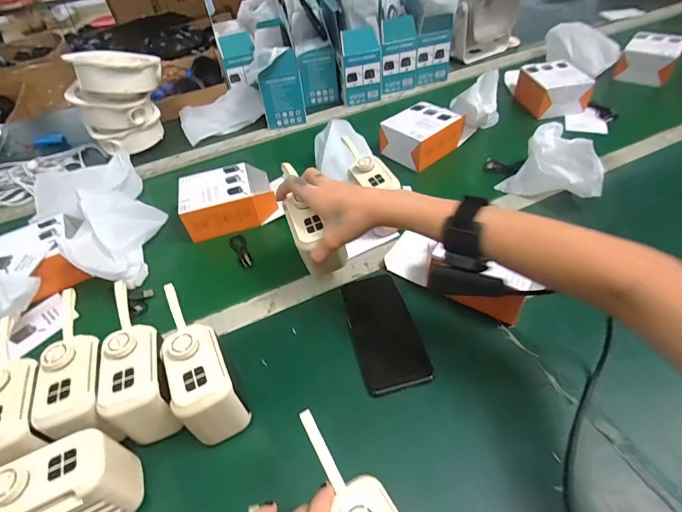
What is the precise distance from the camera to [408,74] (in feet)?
2.950

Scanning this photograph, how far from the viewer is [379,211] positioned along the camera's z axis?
36.8 cm

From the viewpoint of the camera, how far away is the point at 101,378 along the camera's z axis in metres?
0.353

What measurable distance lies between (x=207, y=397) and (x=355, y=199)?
22.7 centimetres

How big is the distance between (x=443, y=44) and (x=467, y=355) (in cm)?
74.3

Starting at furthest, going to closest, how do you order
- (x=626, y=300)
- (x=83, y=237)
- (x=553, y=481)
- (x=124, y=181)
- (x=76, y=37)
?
(x=76, y=37), (x=124, y=181), (x=83, y=237), (x=553, y=481), (x=626, y=300)

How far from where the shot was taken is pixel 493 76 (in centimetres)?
69.0

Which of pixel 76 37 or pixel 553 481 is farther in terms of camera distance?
pixel 76 37

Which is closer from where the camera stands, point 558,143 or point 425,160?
point 558,143

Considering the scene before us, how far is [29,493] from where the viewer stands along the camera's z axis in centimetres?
29.0

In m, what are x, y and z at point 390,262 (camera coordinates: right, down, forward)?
(0.068, 0.009, 0.524)

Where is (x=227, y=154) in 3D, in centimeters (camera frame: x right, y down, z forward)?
(-23.7, -21.3, 80.1)

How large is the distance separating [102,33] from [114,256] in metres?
2.321

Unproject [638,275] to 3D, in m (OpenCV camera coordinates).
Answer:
(0.201, 0.013, 0.258)

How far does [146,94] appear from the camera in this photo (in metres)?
0.739

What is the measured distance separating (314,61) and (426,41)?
255 millimetres

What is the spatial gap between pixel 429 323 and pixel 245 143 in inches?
22.41

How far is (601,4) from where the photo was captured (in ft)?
4.633

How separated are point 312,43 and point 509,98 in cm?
45.6

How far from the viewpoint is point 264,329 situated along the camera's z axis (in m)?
0.484

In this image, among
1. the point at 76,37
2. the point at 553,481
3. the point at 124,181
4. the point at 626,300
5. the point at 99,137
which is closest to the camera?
the point at 626,300

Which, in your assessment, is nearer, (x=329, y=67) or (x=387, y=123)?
(x=387, y=123)

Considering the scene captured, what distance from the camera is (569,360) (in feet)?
1.353
